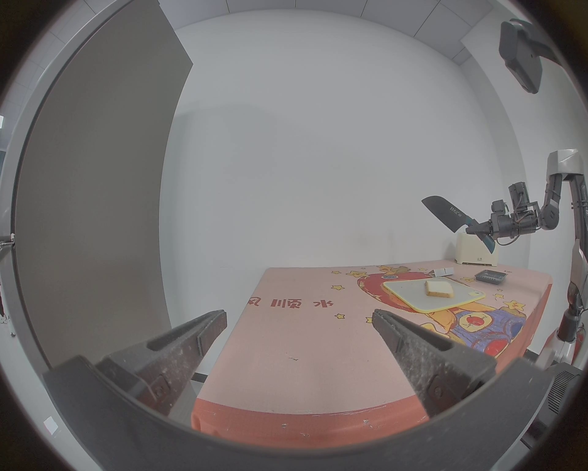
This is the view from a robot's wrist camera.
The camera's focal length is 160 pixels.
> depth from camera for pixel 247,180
65.3 cm
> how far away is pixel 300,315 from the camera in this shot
29.2 cm
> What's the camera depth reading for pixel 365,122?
66.5 cm
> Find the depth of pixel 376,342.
19.5 cm
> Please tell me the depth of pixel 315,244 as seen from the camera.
67.3 cm
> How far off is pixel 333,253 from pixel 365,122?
67.1 cm
